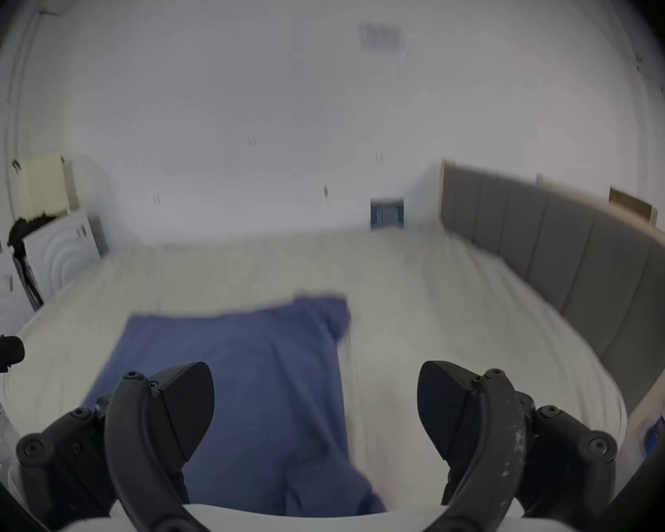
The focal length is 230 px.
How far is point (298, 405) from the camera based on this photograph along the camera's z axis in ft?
1.074

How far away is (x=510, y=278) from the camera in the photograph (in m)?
0.536

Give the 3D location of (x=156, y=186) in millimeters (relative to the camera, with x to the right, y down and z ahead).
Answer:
(-985, -443, 984)

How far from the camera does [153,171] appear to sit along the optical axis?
0.943 metres

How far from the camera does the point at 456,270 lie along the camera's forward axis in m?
0.646

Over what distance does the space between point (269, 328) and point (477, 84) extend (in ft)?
4.930

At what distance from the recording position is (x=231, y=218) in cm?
110.9

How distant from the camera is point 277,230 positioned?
1155mm

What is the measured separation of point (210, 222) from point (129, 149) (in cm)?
72.5

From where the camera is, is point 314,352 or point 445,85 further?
point 445,85

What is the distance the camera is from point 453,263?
68.8cm

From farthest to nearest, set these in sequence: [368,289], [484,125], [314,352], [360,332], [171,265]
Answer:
[484,125] → [171,265] → [368,289] → [360,332] → [314,352]

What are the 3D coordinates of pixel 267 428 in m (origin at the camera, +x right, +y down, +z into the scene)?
(-0.098, 0.256, 0.291)

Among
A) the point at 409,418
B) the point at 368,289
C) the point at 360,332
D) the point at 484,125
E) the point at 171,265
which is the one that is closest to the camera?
the point at 409,418

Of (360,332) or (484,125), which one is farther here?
(484,125)

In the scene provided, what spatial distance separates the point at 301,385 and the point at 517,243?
0.681 meters

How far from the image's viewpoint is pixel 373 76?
0.828 metres

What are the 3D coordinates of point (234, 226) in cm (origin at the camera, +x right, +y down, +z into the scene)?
(-52.0, -20.8, 112.8)

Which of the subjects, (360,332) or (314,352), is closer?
(314,352)

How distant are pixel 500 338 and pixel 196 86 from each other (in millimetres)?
1529

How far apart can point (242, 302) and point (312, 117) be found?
2.869 ft

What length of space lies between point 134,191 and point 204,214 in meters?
0.532

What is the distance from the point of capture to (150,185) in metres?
0.977
